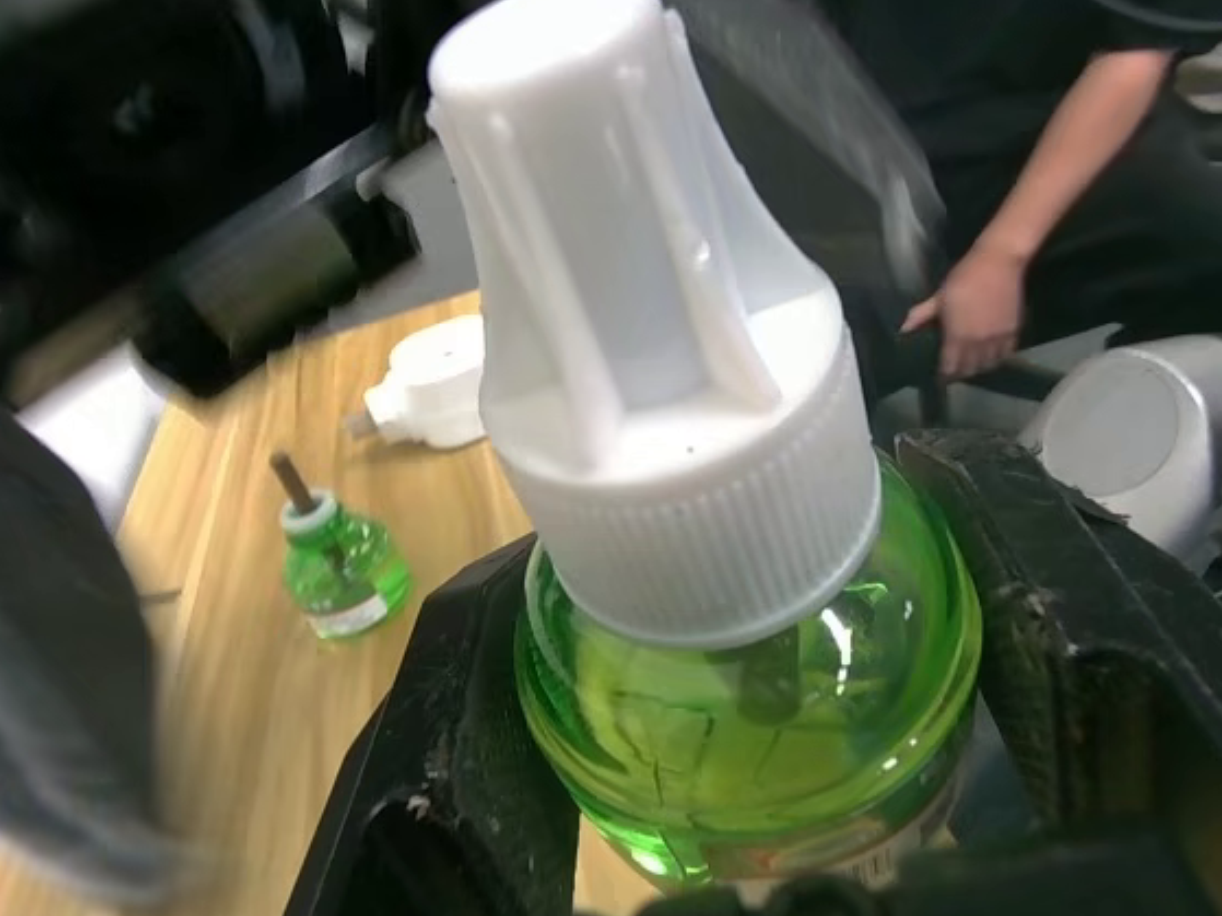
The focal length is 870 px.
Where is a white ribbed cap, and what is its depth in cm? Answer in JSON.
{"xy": [635, 311], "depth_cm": 5.7}
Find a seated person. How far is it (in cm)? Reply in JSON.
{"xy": [1105, 182], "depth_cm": 88.5}
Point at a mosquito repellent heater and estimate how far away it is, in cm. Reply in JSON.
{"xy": [431, 392], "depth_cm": 41.6}
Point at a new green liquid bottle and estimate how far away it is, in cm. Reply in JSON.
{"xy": [744, 685], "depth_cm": 6.6}
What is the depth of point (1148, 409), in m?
0.29
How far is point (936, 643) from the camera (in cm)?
6.9
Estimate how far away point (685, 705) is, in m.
0.07
